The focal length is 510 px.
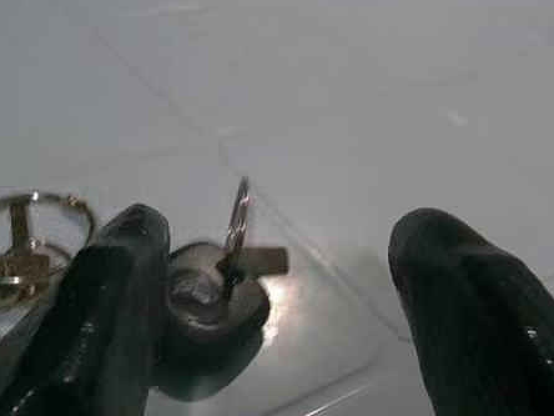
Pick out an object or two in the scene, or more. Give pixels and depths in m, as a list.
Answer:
- black-headed key (206, 305): 0.123 m

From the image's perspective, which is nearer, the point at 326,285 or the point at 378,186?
the point at 326,285

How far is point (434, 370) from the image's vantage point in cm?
8.8

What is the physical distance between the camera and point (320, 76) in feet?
0.763

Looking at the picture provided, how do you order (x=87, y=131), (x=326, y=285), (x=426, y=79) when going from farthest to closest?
1. (x=426, y=79)
2. (x=87, y=131)
3. (x=326, y=285)

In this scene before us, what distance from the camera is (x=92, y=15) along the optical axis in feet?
0.795

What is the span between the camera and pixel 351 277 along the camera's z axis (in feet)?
0.486

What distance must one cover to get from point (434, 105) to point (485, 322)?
0.176 metres

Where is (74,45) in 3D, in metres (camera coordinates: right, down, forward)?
(-0.091, -0.073, 0.220)

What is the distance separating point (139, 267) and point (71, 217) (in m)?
0.082

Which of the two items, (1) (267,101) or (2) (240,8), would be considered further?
(2) (240,8)

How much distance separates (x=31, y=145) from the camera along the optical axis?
169 mm

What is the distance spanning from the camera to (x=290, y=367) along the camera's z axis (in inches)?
4.90

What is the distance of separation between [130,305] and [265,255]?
0.081m

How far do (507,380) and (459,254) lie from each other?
0.065 ft

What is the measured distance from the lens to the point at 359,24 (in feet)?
0.918

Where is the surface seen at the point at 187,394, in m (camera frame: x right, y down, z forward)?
(-0.021, 0.043, 0.117)

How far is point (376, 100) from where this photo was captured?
0.736 ft
